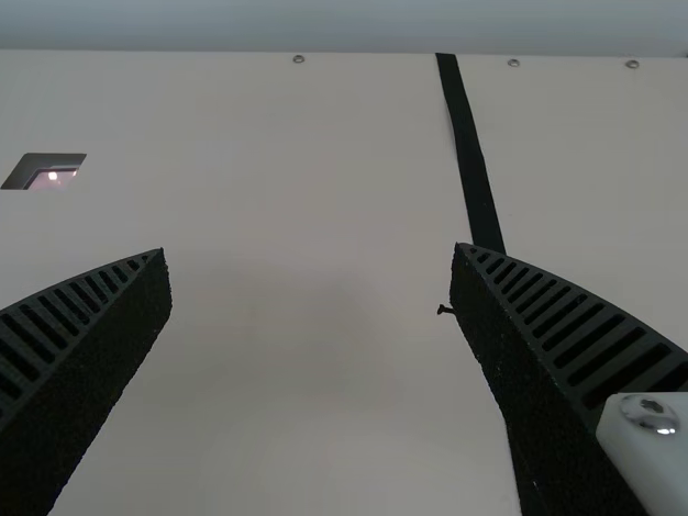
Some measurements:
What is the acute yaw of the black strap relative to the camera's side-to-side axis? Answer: About 89°.
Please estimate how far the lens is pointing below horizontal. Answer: About 53°.
